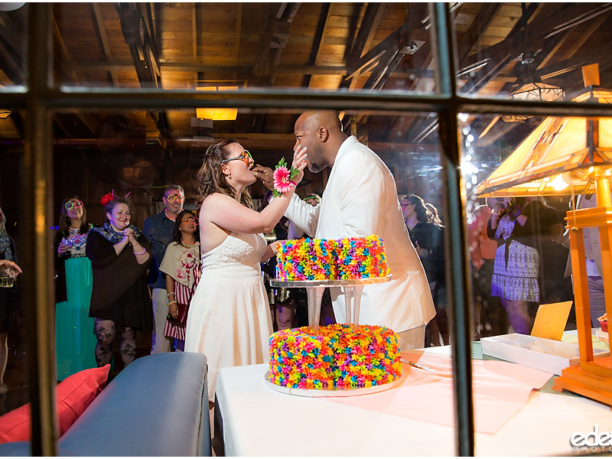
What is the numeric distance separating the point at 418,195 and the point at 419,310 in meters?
2.13

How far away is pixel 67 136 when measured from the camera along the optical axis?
10.9 feet

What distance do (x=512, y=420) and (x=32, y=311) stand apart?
69cm

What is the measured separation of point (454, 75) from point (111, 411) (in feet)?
2.11

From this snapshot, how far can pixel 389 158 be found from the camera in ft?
11.4

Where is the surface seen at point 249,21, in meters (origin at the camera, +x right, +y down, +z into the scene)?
(-0.37, -1.34, 2.64)

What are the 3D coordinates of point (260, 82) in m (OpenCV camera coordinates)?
(-0.31, -1.01, 2.82)

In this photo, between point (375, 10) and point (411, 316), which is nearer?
point (411, 316)

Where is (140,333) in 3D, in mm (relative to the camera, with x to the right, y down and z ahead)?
(-1193, 751, 2937)

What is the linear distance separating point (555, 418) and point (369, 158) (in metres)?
1.13

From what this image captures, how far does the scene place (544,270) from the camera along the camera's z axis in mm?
3384

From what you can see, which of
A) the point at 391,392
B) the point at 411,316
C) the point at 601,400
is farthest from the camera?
the point at 411,316

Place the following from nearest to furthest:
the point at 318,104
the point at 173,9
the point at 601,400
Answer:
the point at 318,104
the point at 601,400
the point at 173,9

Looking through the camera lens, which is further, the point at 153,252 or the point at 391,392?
the point at 153,252

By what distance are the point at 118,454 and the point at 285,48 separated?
2667 millimetres

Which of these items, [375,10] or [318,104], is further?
[375,10]

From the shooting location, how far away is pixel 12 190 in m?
3.26

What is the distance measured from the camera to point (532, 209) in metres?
3.38

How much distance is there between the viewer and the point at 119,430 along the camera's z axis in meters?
0.53

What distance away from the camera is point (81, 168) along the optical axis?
3.21 m

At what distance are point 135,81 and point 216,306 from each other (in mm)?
1643

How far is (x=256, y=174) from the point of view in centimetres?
294

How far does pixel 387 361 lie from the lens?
953 millimetres
